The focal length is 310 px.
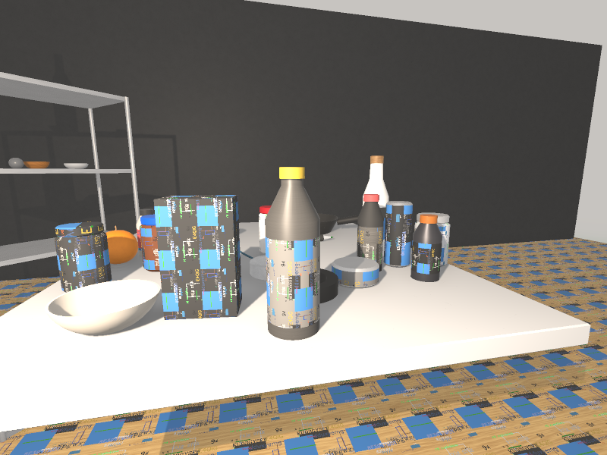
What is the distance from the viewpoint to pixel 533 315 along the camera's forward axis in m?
0.430

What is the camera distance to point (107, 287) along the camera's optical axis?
455mm

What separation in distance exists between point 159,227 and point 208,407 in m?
1.153

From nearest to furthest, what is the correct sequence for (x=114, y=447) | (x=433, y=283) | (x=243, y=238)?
(x=433, y=283) < (x=243, y=238) < (x=114, y=447)

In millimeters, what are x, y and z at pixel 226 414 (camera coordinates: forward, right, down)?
(1234, -303, 735)

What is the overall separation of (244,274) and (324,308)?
210 mm

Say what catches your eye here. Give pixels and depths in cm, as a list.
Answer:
- can (397, 233): 63.3 cm
- bottle (293, 260): 35.3 cm

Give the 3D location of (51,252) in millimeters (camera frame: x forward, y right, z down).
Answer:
(1196, -959, 97)

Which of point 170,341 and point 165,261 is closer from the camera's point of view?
point 170,341

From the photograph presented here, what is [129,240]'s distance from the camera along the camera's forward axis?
671 millimetres

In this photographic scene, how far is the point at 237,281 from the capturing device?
443 mm

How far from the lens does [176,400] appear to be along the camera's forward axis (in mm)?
305

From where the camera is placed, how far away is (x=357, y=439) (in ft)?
3.659

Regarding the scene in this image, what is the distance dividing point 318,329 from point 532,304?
331 mm

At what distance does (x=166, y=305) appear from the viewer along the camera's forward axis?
0.419 metres

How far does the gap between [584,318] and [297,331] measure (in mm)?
2490

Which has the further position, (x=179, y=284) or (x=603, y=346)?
(x=603, y=346)

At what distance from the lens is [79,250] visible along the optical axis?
49.8 cm
